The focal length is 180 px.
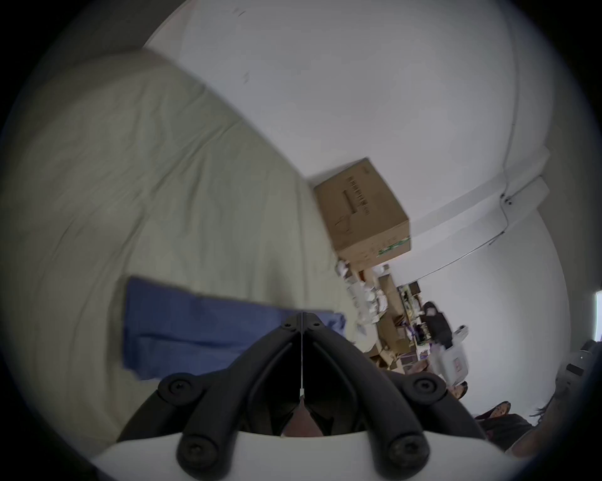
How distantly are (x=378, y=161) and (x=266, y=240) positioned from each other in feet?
3.977

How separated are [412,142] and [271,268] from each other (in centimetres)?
140.3

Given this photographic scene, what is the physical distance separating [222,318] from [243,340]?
0.057 meters

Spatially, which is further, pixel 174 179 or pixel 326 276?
pixel 326 276

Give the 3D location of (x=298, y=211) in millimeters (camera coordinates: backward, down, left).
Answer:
(-780, -130, 14)

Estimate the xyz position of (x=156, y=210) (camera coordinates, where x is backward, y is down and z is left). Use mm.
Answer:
(-221, -49, 231)

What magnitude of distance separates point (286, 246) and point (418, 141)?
135.5 cm

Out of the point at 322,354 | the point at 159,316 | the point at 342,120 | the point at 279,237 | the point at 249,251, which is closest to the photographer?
the point at 322,354

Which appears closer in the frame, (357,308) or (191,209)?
(191,209)

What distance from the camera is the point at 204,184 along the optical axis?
1.119 feet

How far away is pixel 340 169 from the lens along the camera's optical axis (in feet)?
4.183

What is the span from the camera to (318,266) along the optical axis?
74.5 cm

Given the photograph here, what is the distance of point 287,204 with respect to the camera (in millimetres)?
706

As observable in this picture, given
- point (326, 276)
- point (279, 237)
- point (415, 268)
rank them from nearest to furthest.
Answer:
1. point (279, 237)
2. point (326, 276)
3. point (415, 268)

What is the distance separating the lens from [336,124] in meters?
0.936

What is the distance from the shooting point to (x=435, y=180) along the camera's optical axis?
145.1 cm

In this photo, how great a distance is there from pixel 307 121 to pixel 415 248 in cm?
259.7

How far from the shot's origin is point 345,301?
0.891 metres

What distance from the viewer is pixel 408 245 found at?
1178mm

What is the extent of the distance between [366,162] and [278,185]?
85.0 centimetres

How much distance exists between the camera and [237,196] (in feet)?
1.415

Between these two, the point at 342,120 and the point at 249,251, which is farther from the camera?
the point at 342,120

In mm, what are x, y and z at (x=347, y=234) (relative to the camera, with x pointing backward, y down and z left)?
(-1066, -40, -284)
